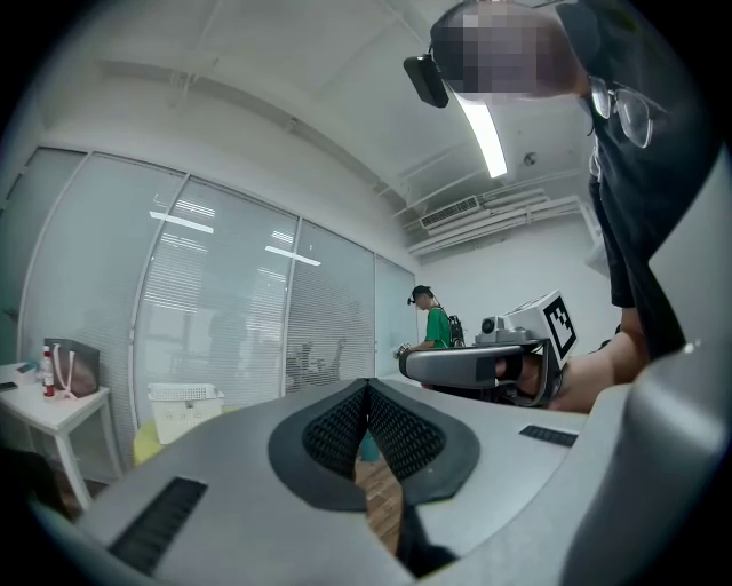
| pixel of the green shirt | (x=436, y=323) |
